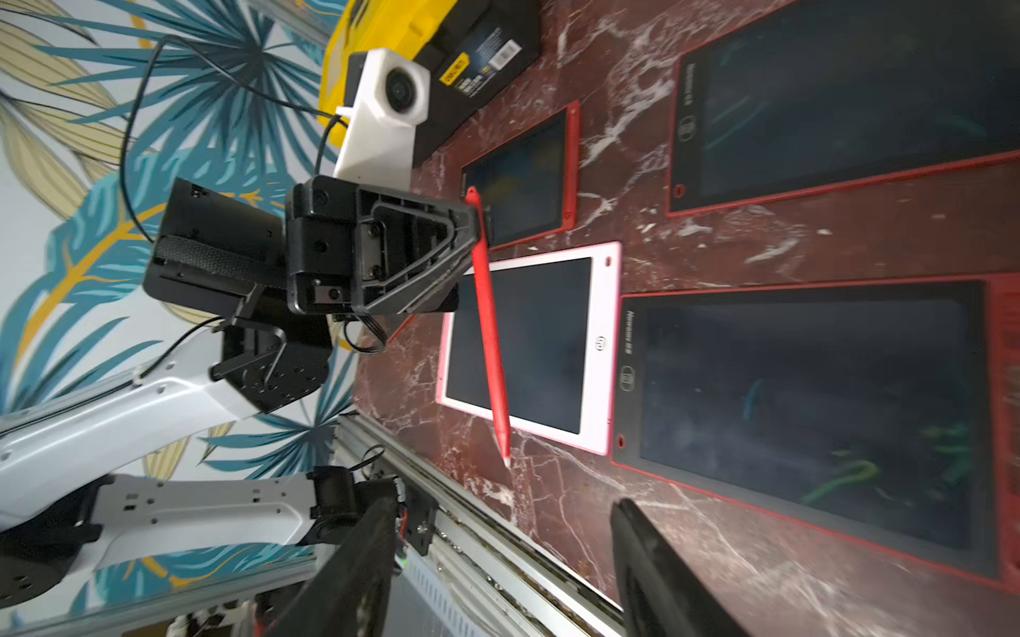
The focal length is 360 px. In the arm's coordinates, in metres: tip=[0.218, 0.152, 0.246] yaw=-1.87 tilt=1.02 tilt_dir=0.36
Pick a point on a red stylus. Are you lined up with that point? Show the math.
Red stylus: at (479, 255)
Going straight down, the gripper lands at: (737, 459)
Offset right in the image ≈ -0.038 m
Offset up in the image ≈ 0.091 m
Image right, in the arm's axes = (cos(yaw), sin(yaw)) = (cos(-1.87), sin(-1.87)) = (-0.295, -0.956)
Image up, in the arm's axes = (-sin(yaw), cos(yaw)) = (0.956, -0.295)
Move = offset right × image right + offset up × image up = -0.038 × (-0.295, -0.956) + 0.091 × (0.956, -0.295) = (0.098, 0.009) m
New position = tip + move = (0.218, 0.152) + (0.098, 0.009) = (0.316, 0.161) m
Distance to move = √(0.098² + 0.009²) = 0.098 m
Lined up (within 0.02 m)? 0.098 ≥ 0.02, so no
